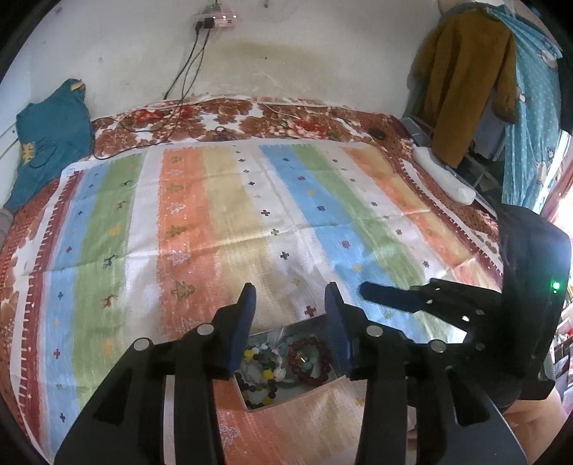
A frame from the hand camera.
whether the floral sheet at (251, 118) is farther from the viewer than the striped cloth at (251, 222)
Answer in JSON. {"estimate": true}
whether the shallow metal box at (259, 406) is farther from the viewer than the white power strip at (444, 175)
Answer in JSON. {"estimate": false}
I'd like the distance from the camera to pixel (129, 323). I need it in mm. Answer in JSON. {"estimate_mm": 251}
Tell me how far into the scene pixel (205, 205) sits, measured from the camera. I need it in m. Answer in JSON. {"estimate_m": 0.457}
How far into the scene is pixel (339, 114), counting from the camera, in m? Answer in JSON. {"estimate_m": 0.967}
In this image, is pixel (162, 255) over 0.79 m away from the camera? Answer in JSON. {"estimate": false}
